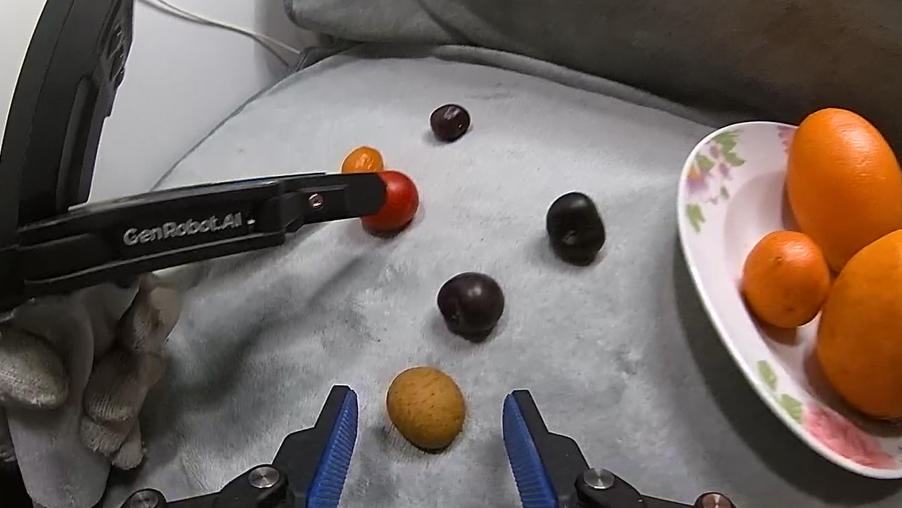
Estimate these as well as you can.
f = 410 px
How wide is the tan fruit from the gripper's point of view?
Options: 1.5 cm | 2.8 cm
2.8 cm
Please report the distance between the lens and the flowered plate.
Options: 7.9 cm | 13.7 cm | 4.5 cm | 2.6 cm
13.7 cm
